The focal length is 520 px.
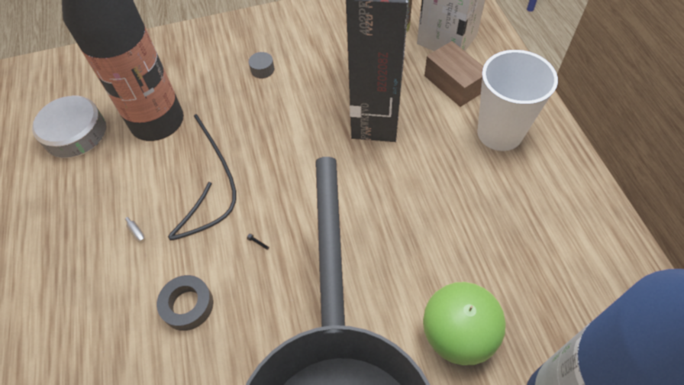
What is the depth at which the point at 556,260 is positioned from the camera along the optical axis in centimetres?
59.1

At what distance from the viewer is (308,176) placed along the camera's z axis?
26.19 inches

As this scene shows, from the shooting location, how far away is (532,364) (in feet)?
1.745

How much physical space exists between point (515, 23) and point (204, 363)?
1.738 metres

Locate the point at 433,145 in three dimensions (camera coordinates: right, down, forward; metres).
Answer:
(0.120, -0.061, 0.683)

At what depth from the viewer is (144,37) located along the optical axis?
23.51 inches

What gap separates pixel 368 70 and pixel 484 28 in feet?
0.999

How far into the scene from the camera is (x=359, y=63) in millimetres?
575

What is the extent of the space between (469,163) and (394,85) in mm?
150

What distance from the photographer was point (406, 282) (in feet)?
1.917

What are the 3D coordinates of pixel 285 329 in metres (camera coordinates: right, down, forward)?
(-0.061, 0.147, 0.561)

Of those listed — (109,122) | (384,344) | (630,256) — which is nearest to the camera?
(384,344)

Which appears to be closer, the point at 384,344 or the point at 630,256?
the point at 384,344

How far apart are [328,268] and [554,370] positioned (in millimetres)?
210

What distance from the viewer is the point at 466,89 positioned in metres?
0.690

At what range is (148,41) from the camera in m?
0.608

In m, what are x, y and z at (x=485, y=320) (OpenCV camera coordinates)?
(0.134, 0.119, 0.486)

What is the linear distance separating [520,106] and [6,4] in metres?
2.218

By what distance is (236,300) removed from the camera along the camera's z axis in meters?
0.581

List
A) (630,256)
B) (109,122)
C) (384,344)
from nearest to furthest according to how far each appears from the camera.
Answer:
(384,344) < (630,256) < (109,122)

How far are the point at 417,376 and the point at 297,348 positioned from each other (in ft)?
0.366

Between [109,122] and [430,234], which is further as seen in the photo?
[109,122]

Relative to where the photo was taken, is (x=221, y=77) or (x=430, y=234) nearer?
(x=430, y=234)
